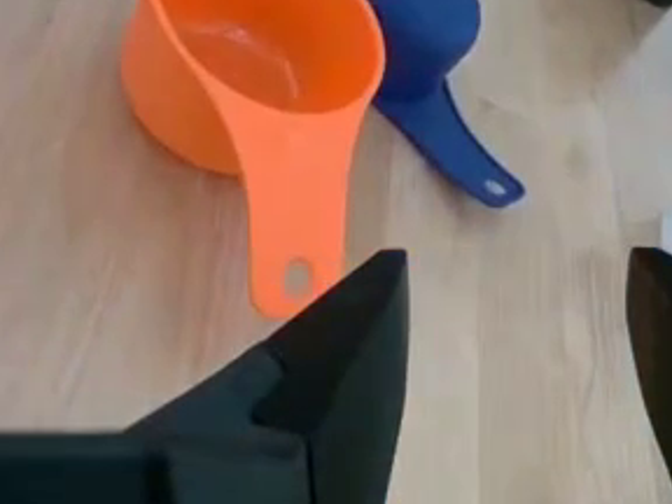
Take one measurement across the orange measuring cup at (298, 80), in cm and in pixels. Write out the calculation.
Actual span ≈ 8.1 cm
Edges: (178, 156), (380, 30)
Span in pixels = √((380 − 178)² + (156 − 30)²) = 238 px
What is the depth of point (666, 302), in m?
0.090
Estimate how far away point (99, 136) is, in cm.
24.4
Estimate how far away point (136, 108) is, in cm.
25.0
